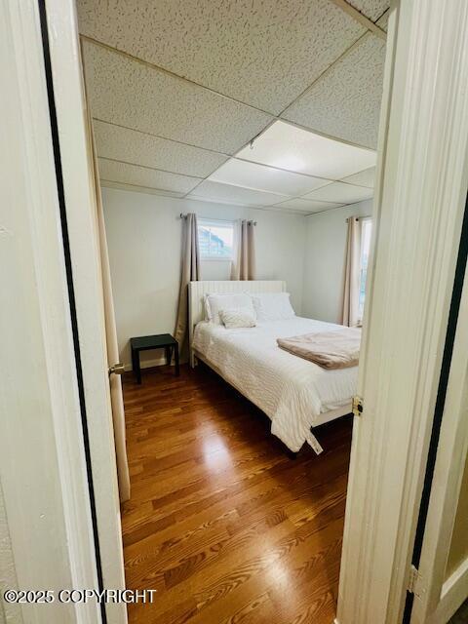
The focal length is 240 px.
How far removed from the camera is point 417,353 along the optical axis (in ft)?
2.19

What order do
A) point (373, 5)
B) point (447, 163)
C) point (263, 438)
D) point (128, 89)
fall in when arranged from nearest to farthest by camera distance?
1. point (447, 163)
2. point (373, 5)
3. point (128, 89)
4. point (263, 438)

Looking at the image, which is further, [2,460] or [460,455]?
[460,455]

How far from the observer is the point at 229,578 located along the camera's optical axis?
3.56 feet

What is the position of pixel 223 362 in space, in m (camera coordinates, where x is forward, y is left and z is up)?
(2.52, 0.11, -0.52)

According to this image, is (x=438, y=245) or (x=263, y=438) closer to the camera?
(x=438, y=245)

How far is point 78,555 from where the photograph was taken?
443 mm

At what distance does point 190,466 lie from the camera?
1.71 m

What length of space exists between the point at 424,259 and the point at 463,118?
341 mm

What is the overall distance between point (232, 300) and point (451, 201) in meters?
2.77

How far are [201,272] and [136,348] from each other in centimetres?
141

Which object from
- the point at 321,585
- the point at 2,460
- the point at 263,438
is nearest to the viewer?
the point at 2,460

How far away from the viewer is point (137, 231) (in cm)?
314

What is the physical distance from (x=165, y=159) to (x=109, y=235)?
1307mm

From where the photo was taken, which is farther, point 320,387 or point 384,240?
point 320,387

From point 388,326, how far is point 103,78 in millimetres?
1705

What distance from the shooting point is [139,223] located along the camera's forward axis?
3.14m

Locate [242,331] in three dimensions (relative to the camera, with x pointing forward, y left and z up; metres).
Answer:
(2.83, -0.10, -0.23)

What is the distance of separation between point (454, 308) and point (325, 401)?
113cm

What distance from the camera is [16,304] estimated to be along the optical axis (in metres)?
0.35

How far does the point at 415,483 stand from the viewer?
2.39 feet

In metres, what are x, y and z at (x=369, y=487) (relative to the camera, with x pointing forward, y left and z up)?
(0.79, -0.43, -0.56)

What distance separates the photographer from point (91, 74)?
1194mm
